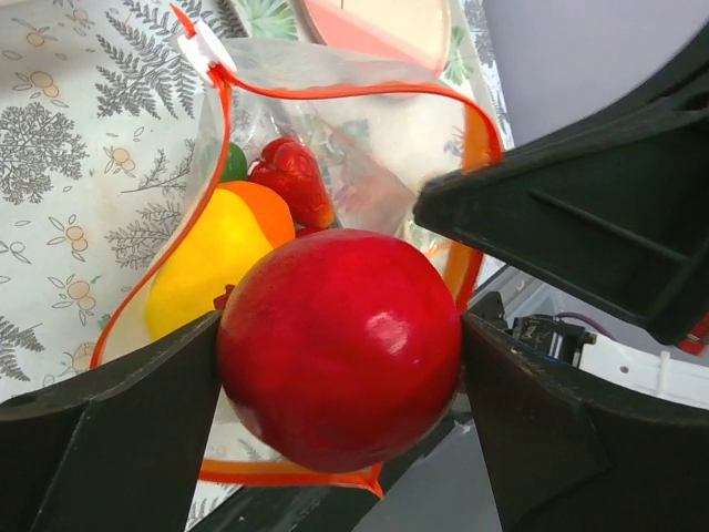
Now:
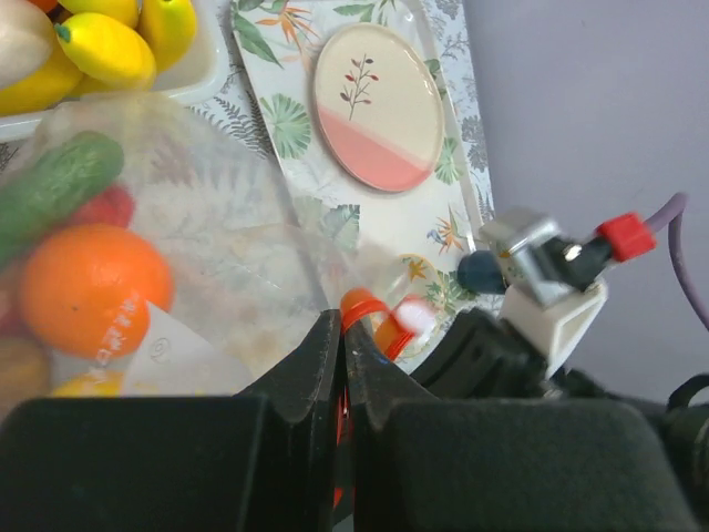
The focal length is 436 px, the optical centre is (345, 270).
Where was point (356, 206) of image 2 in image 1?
[363, 121]
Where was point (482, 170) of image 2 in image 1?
[490, 65]
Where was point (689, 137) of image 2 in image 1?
out of view
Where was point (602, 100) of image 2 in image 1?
out of view
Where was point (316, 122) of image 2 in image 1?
[302, 15]
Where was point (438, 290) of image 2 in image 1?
hidden
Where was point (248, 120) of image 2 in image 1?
[215, 17]
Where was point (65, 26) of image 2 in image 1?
out of view
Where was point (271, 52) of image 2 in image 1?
out of view
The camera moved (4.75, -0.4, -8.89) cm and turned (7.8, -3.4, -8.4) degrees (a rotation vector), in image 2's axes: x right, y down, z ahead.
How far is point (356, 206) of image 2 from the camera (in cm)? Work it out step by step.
Match in image 1: (363, 121)
Lens distortion: small
Without the rotation = (363, 121) rotated by (-7.8, 3.4, 8.4) degrees = (405, 190)
Shift in x = 405 - 356 = 49 px
Pixels from centre = 405 - 345 = 60 px
Depth = (focal length · move right - pixels from centre · move ahead) / shift = (436 · 4.75 - 60 · (-8.89)) / 49 = (2071 - (-533.4)) / 49 = 2604.4 / 49 = 53.2 cm
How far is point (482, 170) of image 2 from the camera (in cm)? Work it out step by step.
Match in image 1: (490, 65)
Lens distortion: small
Without the rotation = (490, 65) rotated by (-7.8, 3.4, 8.4) degrees = (535, 154)
Shift in x = 535 - 482 = 53 px
Pixels from centre = 535 - 345 = 190 px
Depth = (focal length · move right - pixels from centre · move ahead) / shift = (436 · 4.75 - 190 · (-8.89)) / 53 = (2071 - (-1689.1)) / 53 = 3760.1 / 53 = 70.9 cm
